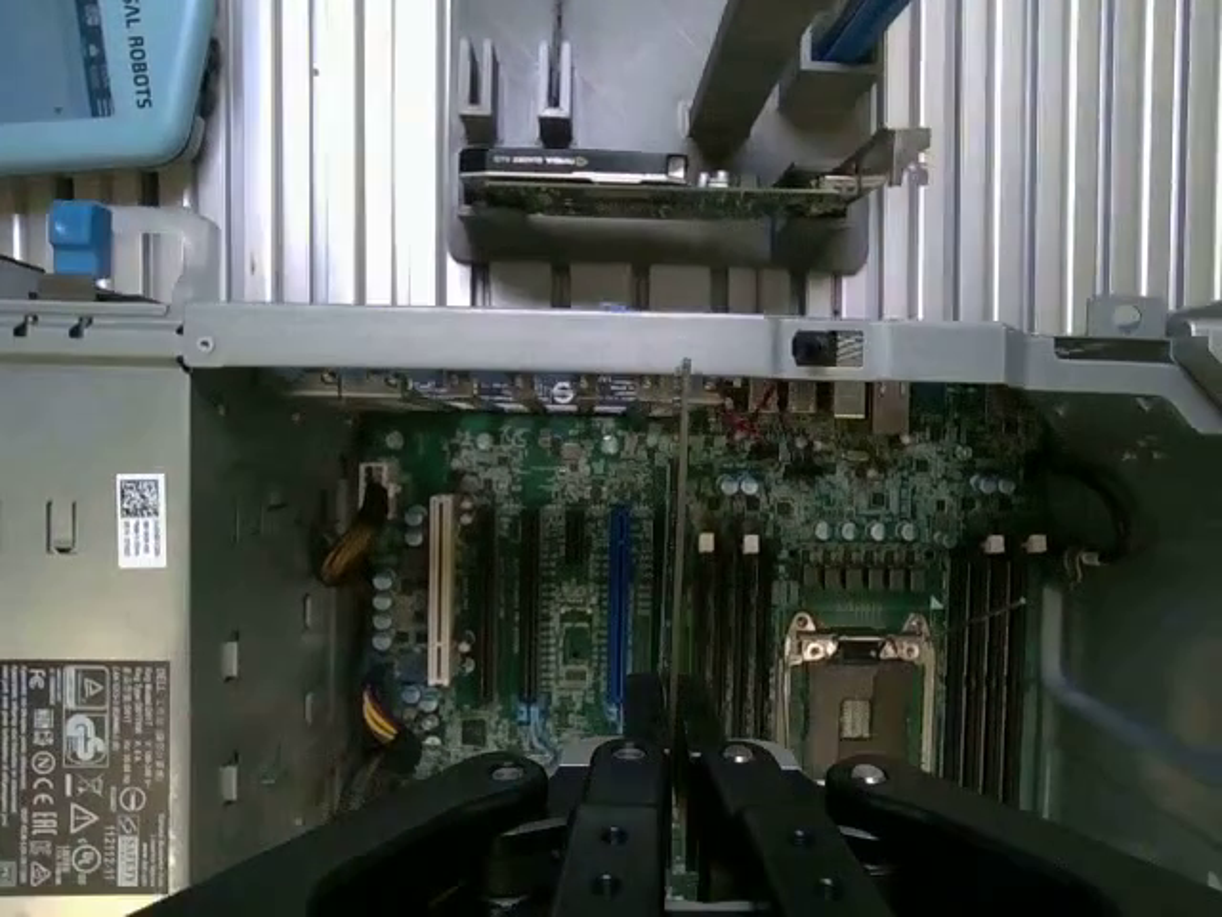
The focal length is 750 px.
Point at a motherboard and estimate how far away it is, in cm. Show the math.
Pixel: (527, 553)
Edges: (371, 577), (951, 577)
Size in pixels = 951 - 371 = 580 px
Physical size ~ 27.7 cm
Depth = focal length * physical size / size in pixels = 750 * 27.7 / 580 = 35.8 cm
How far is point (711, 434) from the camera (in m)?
0.358
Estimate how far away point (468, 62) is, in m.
0.339
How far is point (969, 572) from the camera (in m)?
0.362
